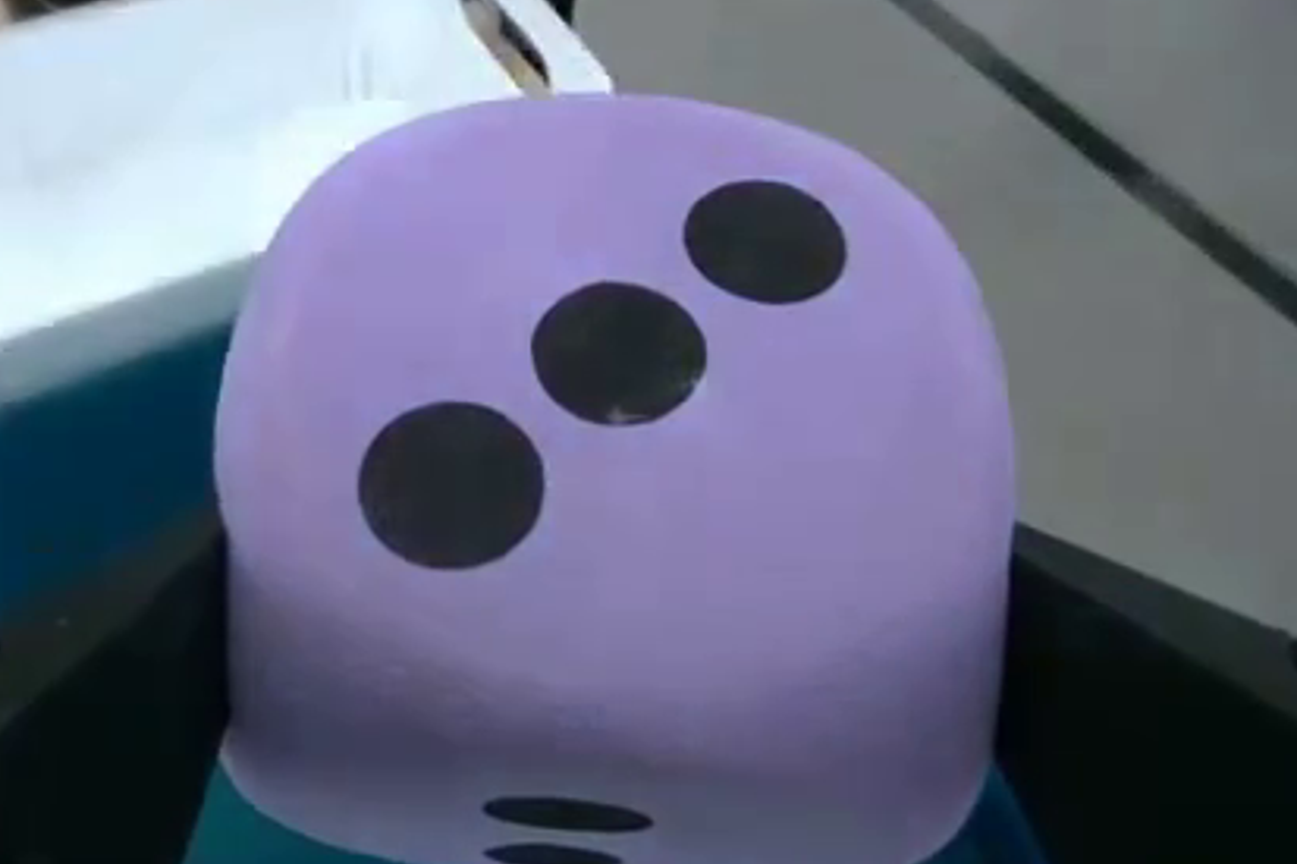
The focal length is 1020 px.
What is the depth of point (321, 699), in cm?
8.8
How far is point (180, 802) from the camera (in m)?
0.087
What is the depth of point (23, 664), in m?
0.068
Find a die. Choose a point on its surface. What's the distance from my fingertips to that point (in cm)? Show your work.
Where the fingertips would meet: at (604, 541), depth ≈ 10.9 cm
Die: at (613, 453), depth ≈ 8.7 cm
Forward = object depth - fingertip depth = 8.7 - 10.9 = -2.2 cm
Right of the fingertips ≈ -0.1 cm
Down from the fingertips ≈ -1.1 cm
Distance = √(forward² + right² + down²) = √((-2.2)² + (-0.1)² + (-1.1)²) = 2.5 cm
